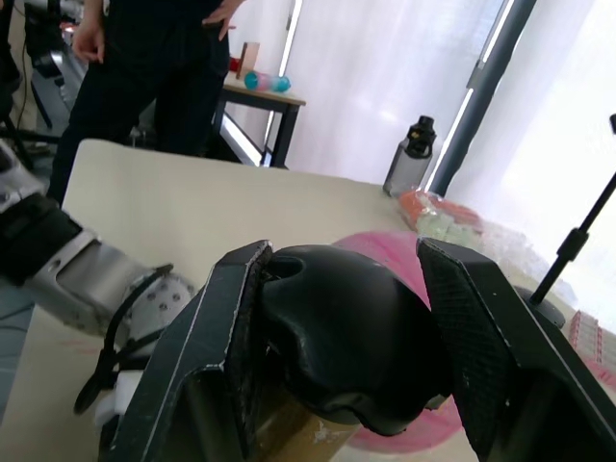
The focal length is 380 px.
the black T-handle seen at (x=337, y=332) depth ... 7.0 centimeters
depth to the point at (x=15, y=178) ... 25.9 centimeters
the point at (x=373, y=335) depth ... 7.1 centimeters
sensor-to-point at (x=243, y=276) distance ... 7.4 centimeters
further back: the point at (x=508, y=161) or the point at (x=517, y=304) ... the point at (x=508, y=161)
